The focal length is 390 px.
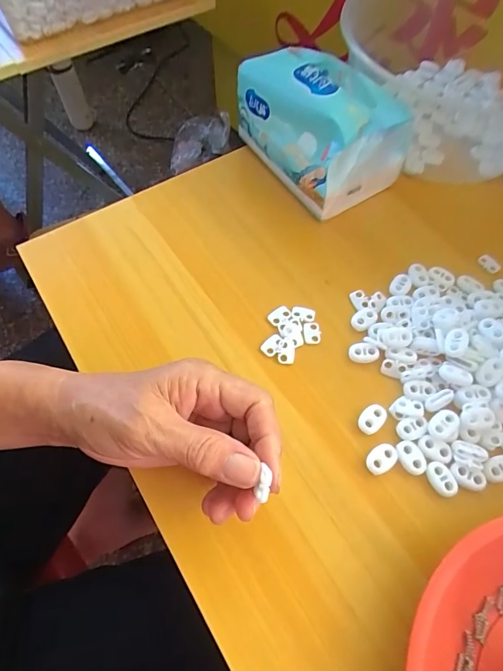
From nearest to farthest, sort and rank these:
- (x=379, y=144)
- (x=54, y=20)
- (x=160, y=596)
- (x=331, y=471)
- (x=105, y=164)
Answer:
(x=331, y=471)
(x=379, y=144)
(x=160, y=596)
(x=54, y=20)
(x=105, y=164)

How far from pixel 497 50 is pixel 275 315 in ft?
1.677

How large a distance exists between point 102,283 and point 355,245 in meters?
0.225

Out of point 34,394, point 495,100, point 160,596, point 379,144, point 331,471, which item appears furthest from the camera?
point 495,100

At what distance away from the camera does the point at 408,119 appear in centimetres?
31.4

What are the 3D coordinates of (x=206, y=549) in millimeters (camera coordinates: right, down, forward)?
(-28, 133, 241)

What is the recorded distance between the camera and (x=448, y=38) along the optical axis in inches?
20.45

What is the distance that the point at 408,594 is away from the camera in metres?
0.223

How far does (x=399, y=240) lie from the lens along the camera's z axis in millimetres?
354

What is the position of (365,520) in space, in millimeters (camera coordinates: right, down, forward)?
(72, 116, 243)

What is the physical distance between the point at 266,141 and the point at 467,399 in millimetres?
278

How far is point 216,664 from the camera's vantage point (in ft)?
1.071

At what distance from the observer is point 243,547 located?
0.791 feet

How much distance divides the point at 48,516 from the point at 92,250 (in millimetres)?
286

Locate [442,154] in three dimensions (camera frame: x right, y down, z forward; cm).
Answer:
(19.1, -18.1, 39.0)

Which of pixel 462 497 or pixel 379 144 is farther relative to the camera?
pixel 379 144

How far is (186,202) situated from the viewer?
1.198 ft

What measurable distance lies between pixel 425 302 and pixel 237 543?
22.1 cm

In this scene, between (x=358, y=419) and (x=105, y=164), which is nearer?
(x=358, y=419)

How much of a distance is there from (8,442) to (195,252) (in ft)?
0.658

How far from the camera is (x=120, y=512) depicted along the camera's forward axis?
0.597 m

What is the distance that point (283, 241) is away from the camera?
0.336 m
